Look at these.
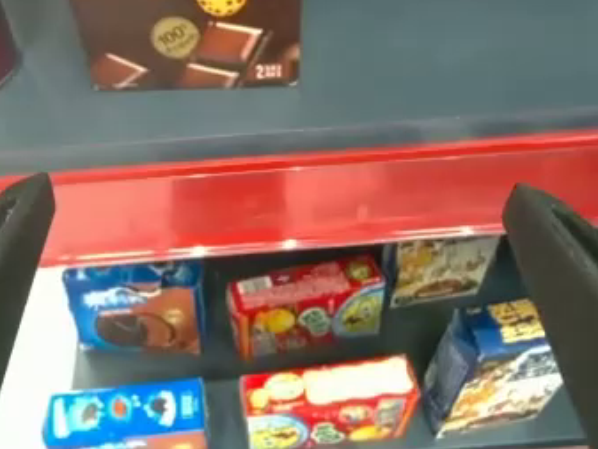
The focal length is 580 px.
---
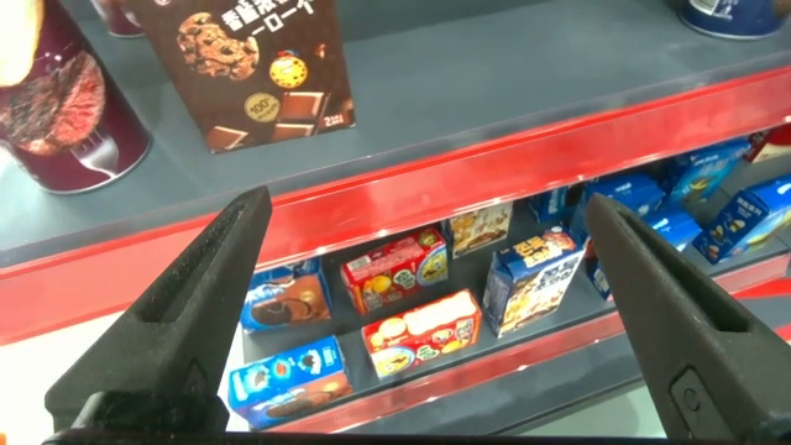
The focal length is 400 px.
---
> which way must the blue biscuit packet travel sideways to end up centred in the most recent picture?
left
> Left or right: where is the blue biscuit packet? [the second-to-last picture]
left
